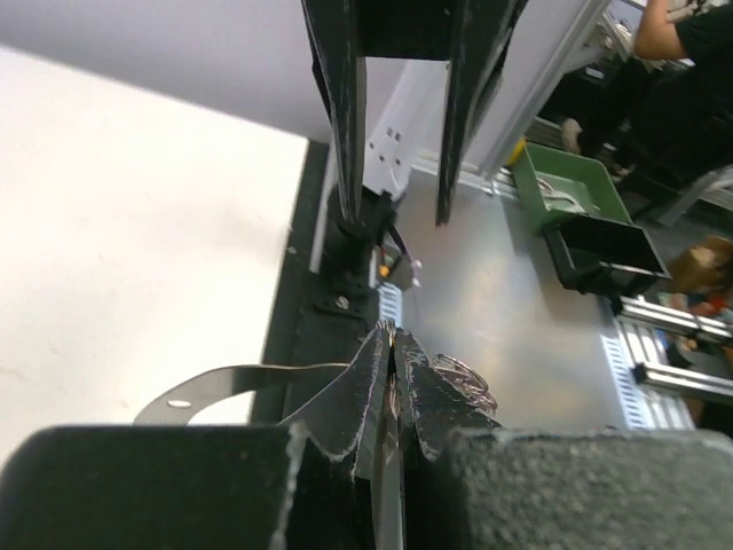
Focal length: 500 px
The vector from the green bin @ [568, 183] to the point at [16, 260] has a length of 92.6 centimeters.
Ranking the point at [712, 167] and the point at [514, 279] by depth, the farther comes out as the point at [712, 167].
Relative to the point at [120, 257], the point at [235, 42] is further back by 18.0 centimeters.
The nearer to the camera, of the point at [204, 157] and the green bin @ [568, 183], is the point at [204, 157].
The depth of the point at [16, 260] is 55.2 centimeters.
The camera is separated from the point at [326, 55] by 16.6 centimeters.
